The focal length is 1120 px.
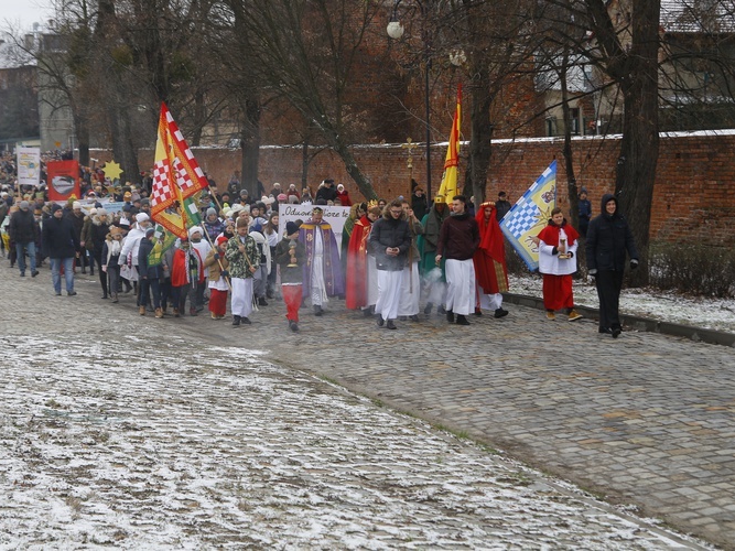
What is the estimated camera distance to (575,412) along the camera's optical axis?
9.97 m

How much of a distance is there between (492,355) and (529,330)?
2263 mm

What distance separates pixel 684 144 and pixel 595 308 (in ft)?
34.2

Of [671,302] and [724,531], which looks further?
[671,302]

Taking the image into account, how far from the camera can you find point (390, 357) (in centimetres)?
1330

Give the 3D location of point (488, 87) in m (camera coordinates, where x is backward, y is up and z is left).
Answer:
(-19.42, 3.25, -2.10)

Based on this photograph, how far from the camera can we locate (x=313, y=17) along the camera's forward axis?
32.2 m

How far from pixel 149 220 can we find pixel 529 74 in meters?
6.96

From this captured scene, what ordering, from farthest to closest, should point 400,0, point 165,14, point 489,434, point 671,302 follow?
1. point 165,14
2. point 400,0
3. point 671,302
4. point 489,434

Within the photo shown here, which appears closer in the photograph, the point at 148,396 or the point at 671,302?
the point at 148,396

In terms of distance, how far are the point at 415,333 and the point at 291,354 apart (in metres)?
2.09

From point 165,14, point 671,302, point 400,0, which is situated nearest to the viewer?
point 671,302

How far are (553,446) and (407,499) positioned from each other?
7.09 ft

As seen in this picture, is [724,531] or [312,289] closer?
[724,531]

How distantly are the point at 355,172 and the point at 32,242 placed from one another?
706 cm

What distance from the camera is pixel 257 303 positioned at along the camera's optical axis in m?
18.6

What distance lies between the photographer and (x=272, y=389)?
36.3 ft

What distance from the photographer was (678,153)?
25753 mm

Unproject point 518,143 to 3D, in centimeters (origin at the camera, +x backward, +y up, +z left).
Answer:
(-3225, 379, -434)

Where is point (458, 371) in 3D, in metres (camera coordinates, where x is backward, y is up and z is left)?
(-12.14, -1.04, -0.99)

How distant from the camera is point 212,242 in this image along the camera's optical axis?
18.8m

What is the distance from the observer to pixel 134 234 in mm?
19199

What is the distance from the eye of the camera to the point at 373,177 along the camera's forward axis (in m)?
42.8
